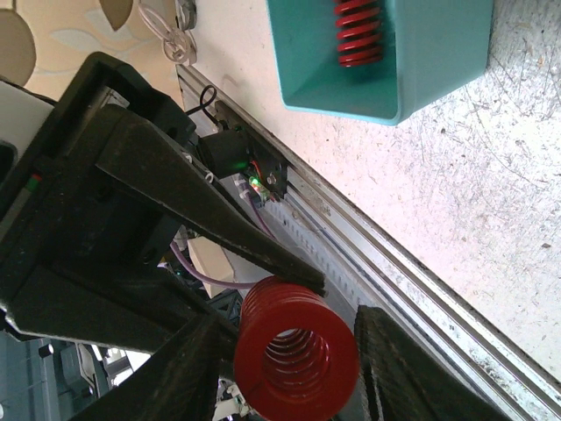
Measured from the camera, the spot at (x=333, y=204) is 36.3 cm away.
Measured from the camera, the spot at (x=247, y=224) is 11.7 cm away.
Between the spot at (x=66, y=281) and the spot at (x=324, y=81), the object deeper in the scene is the spot at (x=324, y=81).
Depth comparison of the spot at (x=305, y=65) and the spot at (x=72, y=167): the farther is the spot at (x=305, y=65).
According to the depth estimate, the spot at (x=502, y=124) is 18.3 cm from the camera.
